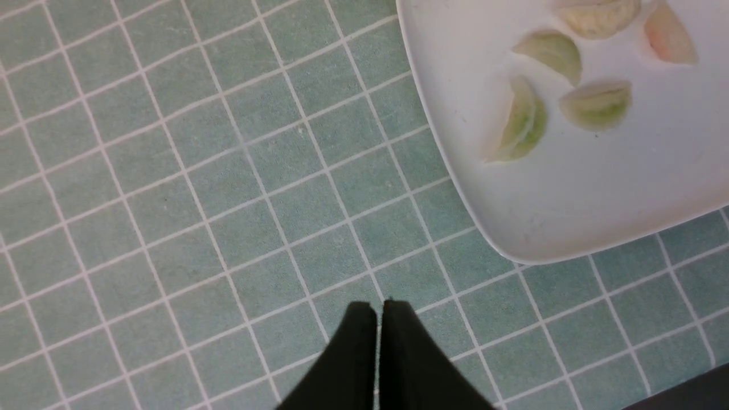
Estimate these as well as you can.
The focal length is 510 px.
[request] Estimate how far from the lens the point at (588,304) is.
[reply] 14.1 in
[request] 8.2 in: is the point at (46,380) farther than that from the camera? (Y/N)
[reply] Y
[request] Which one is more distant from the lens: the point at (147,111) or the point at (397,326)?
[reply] The point at (147,111)
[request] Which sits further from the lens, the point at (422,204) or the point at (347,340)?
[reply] The point at (422,204)
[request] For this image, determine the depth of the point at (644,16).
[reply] 14.0 in
